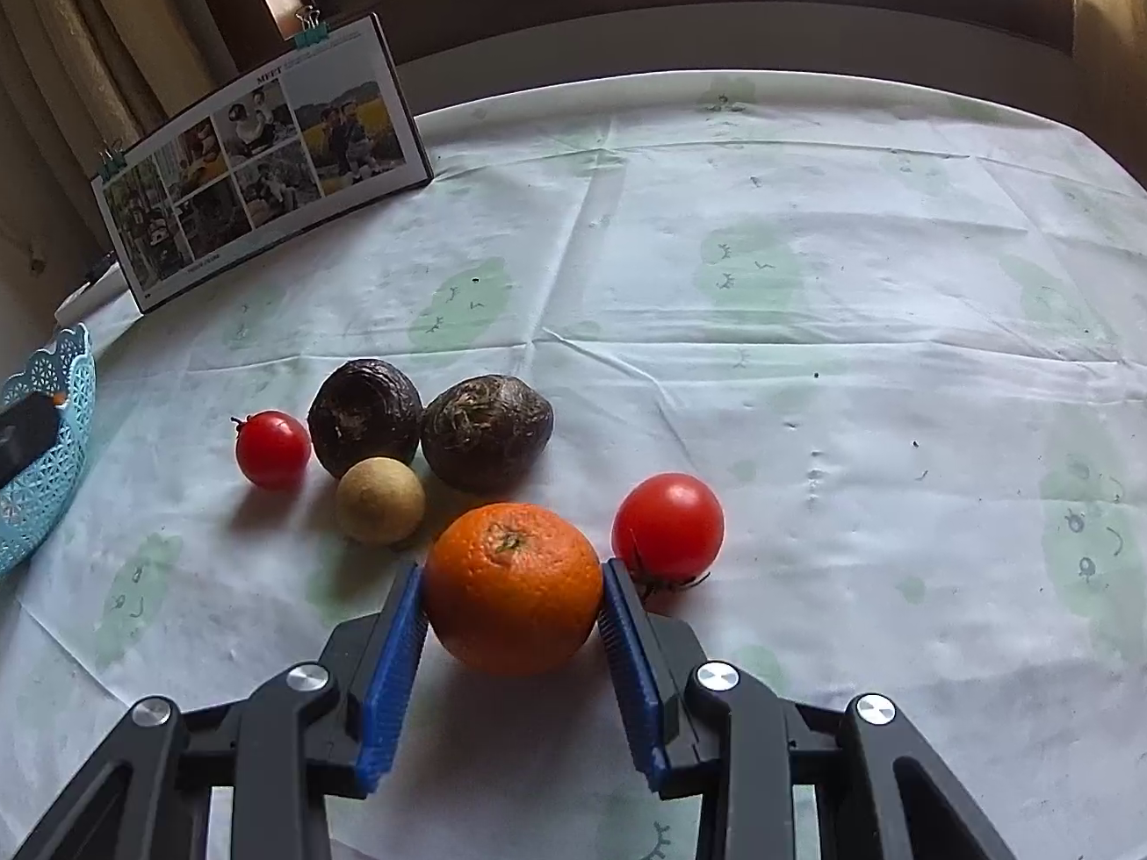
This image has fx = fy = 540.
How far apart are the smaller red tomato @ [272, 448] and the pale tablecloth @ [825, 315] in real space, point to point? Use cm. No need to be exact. around 20 centimeters
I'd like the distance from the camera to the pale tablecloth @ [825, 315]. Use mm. around 168 millimeters
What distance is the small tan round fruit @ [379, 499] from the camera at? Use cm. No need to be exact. around 15 centimeters
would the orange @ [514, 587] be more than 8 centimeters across no
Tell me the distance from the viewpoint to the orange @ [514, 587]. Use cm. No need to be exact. around 10 centimeters
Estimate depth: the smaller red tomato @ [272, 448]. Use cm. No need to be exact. around 18 centimeters
